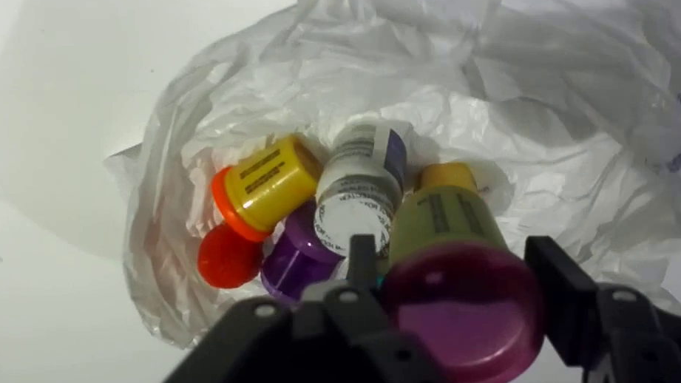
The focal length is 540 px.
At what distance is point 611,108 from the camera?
0.858ft

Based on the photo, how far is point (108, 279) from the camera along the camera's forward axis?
43.9cm

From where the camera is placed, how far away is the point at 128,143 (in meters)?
0.36

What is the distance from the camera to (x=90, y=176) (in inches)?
15.09

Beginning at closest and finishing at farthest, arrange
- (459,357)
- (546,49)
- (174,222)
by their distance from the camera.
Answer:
(459,357) < (546,49) < (174,222)

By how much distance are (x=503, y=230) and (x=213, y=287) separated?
0.684ft

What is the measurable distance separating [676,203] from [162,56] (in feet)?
0.96

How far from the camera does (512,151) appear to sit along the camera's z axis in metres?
0.32

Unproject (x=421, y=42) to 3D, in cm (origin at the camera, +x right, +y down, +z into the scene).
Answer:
(3.8, -6.9, 25.0)

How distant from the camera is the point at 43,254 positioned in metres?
0.43

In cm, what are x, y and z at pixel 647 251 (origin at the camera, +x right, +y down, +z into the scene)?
(15.5, 3.1, 27.1)

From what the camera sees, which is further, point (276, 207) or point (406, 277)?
point (276, 207)

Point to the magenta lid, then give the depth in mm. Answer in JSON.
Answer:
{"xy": [462, 316], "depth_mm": 146}

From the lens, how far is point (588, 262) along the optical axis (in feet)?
0.98

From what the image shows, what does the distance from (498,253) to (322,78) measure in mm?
177

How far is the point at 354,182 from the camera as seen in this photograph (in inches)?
10.63

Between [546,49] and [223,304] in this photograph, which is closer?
[546,49]

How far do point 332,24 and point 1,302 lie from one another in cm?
40.0
